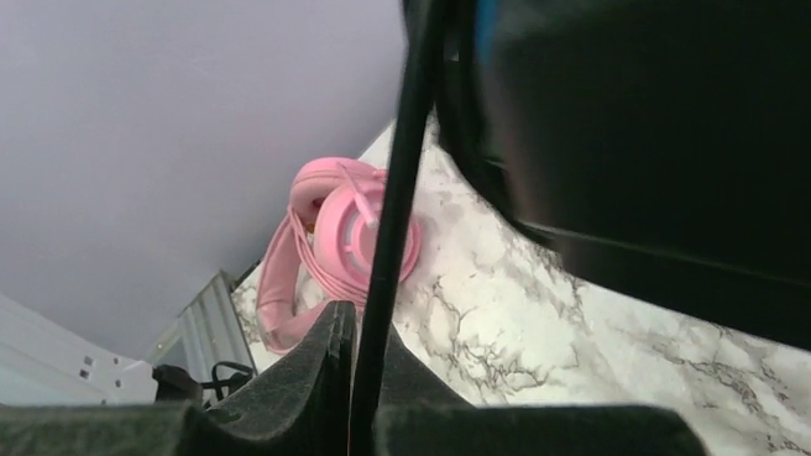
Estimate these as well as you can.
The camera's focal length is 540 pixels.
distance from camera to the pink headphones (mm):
498
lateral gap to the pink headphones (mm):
28 left
